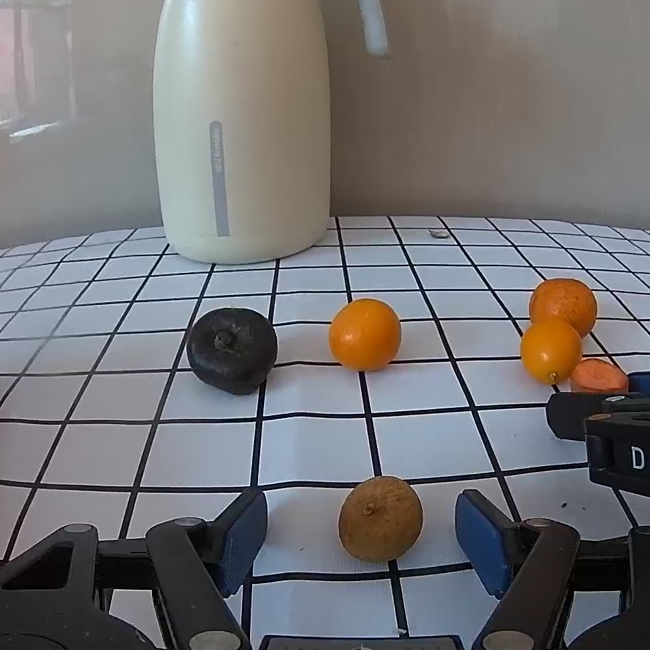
<question>To tow the cream thermos jug over to the small orange fruit at (364, 332), which way should the robot drag it, left or right?</question>
<answer>Right</answer>
<question>In 'from the camera, the brownish-yellow fruit at (379, 525) is on the ___ of the cream thermos jug', which option is correct, left or right?</question>
<answer>Right</answer>
<question>Would the small orange fruit at (364, 332) need a longer hook than the brownish-yellow fruit at (379, 525) to pull it in to the camera?</question>
<answer>Yes</answer>
